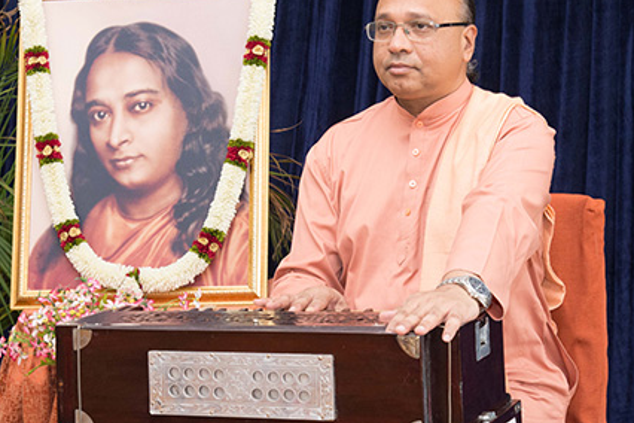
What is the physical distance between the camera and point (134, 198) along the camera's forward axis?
12.6 ft

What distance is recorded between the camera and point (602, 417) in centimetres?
305

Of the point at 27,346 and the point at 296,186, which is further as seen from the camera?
the point at 296,186

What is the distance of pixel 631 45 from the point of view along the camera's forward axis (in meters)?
4.15

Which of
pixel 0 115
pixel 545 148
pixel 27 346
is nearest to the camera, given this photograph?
pixel 545 148

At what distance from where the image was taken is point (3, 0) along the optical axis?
17.2 ft

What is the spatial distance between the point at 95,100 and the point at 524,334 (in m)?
1.78

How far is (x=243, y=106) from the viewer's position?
12.4 ft

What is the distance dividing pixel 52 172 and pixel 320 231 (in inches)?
45.4

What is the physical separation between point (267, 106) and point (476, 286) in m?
1.60

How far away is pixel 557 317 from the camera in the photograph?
3125mm

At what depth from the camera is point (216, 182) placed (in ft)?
12.4

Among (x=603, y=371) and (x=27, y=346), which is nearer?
(x=603, y=371)

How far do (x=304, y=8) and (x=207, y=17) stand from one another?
35.8 inches

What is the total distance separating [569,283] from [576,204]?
0.74ft

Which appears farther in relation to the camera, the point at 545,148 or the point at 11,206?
the point at 11,206

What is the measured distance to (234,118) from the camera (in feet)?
12.4

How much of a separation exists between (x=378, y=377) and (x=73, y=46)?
7.57 feet

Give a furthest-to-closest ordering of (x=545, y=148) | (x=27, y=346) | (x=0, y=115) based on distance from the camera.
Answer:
(x=0, y=115), (x=27, y=346), (x=545, y=148)

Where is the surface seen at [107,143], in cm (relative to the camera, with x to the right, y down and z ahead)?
(-72, -23, 389)

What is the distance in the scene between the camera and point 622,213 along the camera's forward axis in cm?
417

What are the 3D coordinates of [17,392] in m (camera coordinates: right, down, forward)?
(-1.01, 0.61, 3.85)

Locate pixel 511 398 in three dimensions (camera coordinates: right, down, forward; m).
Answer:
(0.45, 0.43, 2.60)
